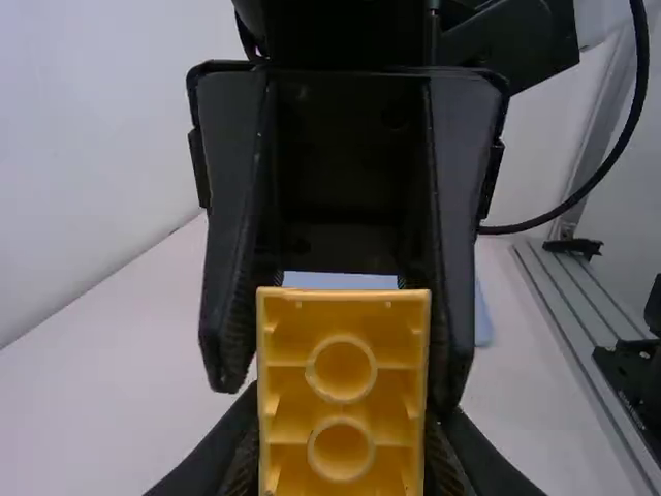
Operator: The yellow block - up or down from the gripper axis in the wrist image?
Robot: Up.
